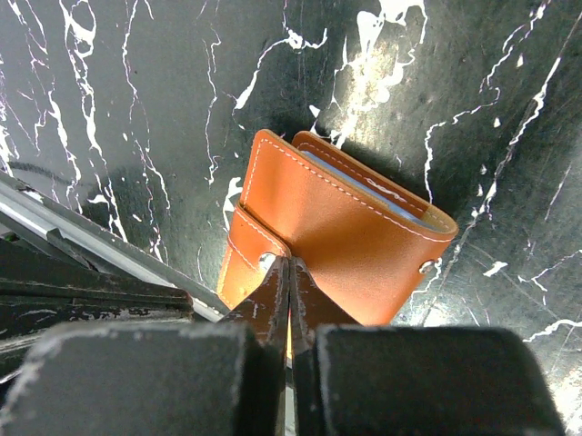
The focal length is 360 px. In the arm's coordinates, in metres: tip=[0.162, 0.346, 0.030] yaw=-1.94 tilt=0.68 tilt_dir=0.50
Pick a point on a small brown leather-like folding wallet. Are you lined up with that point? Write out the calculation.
Small brown leather-like folding wallet: pixel (368, 238)
Where the gripper would land if lowered vertically: (313, 247)
Gap right in the picture ≈ 0.032 m
Gap up in the picture ≈ 0.022 m
Picture right, in the arm's axes = (cos(yaw), sin(yaw)) = (cos(-1.94), sin(-1.94)) = (-0.361, -0.933)
Picture up, in the arm's axes = (-sin(yaw), cos(yaw)) = (0.933, -0.361)
Move = gap right × picture right + gap up × picture up = 0.032 × (-0.361, -0.933) + 0.022 × (0.933, -0.361) = (0.009, -0.038) m
New position = tip + move = (0.162, 0.346) + (0.009, -0.038) = (0.171, 0.308) m
Distance to move = √(0.009² + (-0.038)²) = 0.039 m
Lined up (within 0.02 m)? 0.039 ≥ 0.02, so no
